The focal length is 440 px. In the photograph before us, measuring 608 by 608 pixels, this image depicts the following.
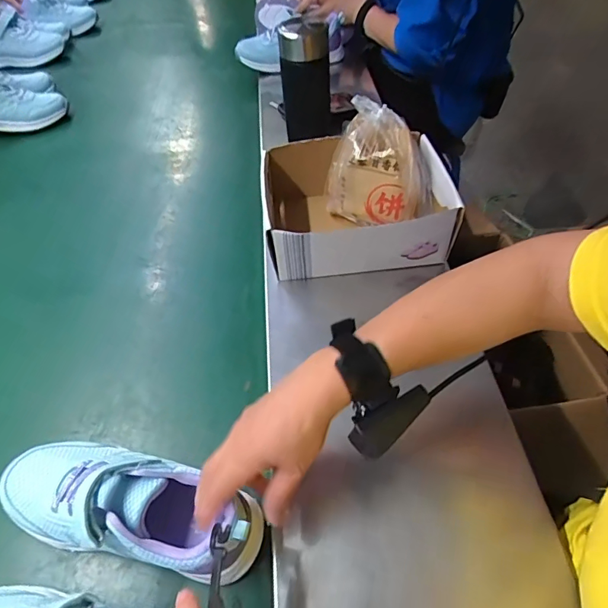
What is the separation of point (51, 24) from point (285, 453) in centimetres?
140.8

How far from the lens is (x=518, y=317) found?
0.344 meters

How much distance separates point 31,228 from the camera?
2.373 ft

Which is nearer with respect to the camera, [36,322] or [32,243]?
[36,322]

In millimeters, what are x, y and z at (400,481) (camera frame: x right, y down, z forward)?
(103, 188, 463)

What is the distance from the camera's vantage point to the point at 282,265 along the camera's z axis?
54.3cm

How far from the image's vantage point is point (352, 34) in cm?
107.7

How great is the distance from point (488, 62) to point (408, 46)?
207 millimetres

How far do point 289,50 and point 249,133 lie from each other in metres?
0.319

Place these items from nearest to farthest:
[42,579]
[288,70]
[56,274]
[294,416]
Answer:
[294,416] < [42,579] < [288,70] < [56,274]

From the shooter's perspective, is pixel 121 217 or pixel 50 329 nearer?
pixel 50 329

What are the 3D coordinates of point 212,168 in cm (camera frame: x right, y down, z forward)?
(-16.1, -23.8, 76.6)

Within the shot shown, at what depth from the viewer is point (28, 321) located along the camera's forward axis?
0.590m

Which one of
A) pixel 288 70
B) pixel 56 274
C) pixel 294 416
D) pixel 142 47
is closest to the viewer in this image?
pixel 294 416

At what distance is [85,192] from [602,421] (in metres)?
0.945

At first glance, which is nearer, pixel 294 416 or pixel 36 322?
pixel 294 416

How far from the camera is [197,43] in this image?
1243 mm

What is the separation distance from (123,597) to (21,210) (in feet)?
2.173

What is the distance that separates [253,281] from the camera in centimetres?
56.9

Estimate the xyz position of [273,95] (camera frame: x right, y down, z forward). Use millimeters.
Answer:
(-65, -443, 927)

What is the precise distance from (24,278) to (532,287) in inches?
26.02

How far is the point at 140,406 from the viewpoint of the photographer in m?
0.481

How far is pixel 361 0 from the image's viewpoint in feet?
3.359
